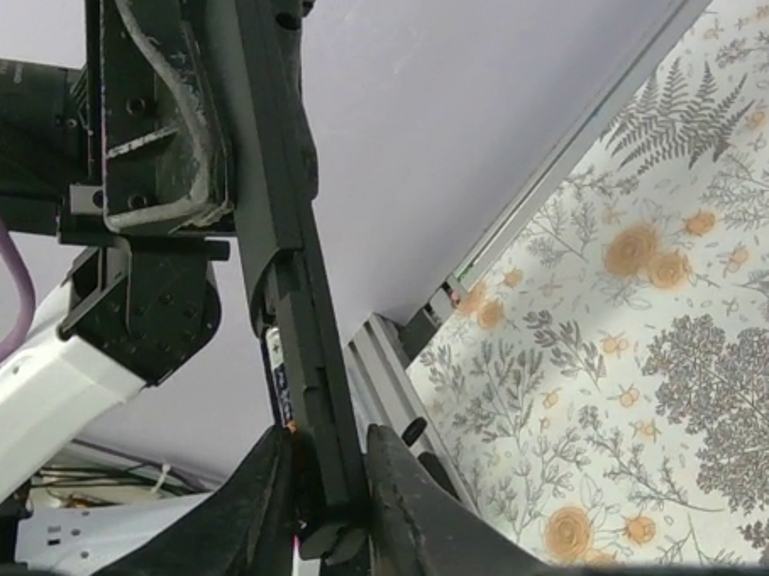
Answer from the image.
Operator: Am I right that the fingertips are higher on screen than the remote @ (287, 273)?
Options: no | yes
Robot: no
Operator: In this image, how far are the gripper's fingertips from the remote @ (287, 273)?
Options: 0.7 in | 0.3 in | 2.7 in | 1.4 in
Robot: 1.4 in
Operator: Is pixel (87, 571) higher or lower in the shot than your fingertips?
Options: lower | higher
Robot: lower
